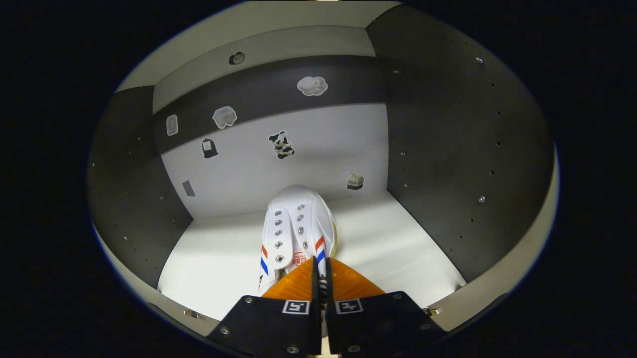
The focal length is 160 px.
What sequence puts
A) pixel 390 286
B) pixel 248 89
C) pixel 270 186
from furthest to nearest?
pixel 270 186, pixel 248 89, pixel 390 286

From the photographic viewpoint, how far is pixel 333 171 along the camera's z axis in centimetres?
30.5

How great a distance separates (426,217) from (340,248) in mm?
145

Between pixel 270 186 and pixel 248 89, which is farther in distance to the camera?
pixel 270 186

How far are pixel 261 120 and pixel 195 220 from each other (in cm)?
33.7

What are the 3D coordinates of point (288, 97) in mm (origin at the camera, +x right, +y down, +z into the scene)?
(-51, -161, 226)

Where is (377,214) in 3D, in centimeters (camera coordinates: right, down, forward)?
(10.8, 6.7, 27.5)

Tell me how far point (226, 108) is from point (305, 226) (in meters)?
0.256

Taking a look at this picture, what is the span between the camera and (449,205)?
146 millimetres

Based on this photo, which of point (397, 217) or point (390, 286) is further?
point (397, 217)

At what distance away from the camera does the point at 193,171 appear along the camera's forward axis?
258mm

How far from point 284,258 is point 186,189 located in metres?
0.319

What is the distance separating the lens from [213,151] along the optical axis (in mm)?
249

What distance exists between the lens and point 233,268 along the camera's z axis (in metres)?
0.189

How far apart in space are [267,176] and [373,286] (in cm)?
26.8

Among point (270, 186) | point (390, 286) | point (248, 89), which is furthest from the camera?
point (270, 186)

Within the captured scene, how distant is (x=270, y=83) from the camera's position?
0.208 meters

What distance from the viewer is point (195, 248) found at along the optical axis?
22.6 centimetres

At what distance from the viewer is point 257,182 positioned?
295 mm

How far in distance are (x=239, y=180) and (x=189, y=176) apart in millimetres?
130

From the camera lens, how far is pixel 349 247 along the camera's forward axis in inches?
8.58

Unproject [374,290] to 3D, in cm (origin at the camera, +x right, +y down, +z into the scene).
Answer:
(3.6, 7.9, 7.5)
